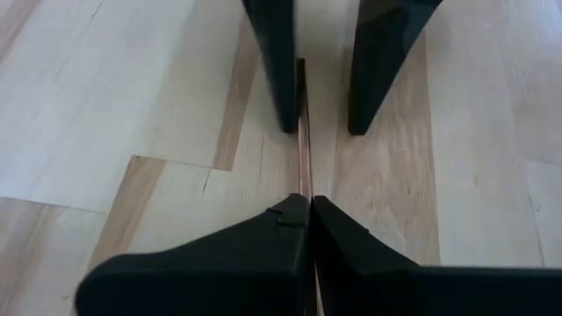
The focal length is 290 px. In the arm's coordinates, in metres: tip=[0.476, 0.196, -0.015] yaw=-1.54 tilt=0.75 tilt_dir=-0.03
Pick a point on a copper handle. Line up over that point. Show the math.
Copper handle: at (303, 167)
Spot straight below the gripper: (309, 208)
Offset right in the image ~ -0.003 m
Offset up in the image ~ 0.016 m
Image right, in the arm's axes = (cos(yaw), sin(yaw)) = (cos(-1.54), sin(-1.54)) = (0.031, -1.000)
Image up, in the arm's axes = (-sin(yaw), cos(yaw)) = (1.000, 0.031)
Move = offset right * image right + offset up * image up = -0.003 * (0.031, -1.000) + 0.016 * (1.000, 0.031) = (0.016, 0.003) m
Goal = tip + move = (0.476, 0.196) + (0.016, 0.003) = (0.492, 0.199) m
Distance to move = sqrt(0.016**2 + 0.003**2) = 0.016 m
Lined up already (within 0.02 m)? 0.016 < 0.02, so yes
